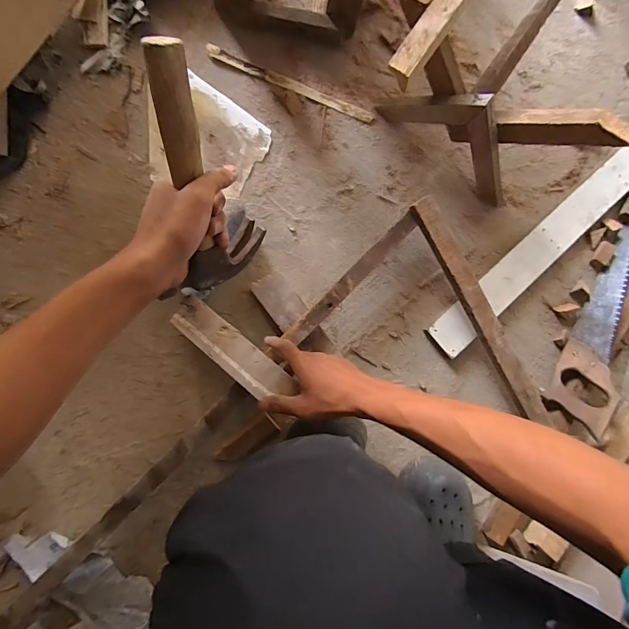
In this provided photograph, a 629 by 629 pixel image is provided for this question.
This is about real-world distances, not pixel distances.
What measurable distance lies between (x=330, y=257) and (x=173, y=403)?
328 mm

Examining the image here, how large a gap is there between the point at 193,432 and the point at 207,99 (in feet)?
1.63

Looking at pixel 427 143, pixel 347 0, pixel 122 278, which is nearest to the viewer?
pixel 122 278

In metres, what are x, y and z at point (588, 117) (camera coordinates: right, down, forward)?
(0.329, -0.236, 0.433)

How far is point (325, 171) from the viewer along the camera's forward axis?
581 mm

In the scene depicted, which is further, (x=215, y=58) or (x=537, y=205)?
(x=537, y=205)

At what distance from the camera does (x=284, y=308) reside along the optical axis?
0.54 metres

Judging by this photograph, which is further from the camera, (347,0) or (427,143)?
(427,143)

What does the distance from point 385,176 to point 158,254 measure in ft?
1.41

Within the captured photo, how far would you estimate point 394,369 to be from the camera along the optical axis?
59.5 cm

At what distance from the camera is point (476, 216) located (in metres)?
0.62

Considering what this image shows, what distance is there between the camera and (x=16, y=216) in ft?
1.71

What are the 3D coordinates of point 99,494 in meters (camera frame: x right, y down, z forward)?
(-0.297, 0.249, 0.497)

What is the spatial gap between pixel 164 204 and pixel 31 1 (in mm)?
438

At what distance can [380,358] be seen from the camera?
1.921 feet

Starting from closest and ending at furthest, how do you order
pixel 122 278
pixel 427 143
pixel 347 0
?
pixel 122 278 < pixel 347 0 < pixel 427 143

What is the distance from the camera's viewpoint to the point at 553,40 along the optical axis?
2.089 feet

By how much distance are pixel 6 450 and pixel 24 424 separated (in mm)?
19

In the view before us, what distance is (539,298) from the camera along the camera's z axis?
0.63 m

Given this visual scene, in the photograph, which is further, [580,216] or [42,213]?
[580,216]

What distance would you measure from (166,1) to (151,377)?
0.57 metres

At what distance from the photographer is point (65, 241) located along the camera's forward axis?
0.54 meters

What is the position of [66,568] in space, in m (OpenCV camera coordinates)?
(-0.326, 0.333, 0.472)
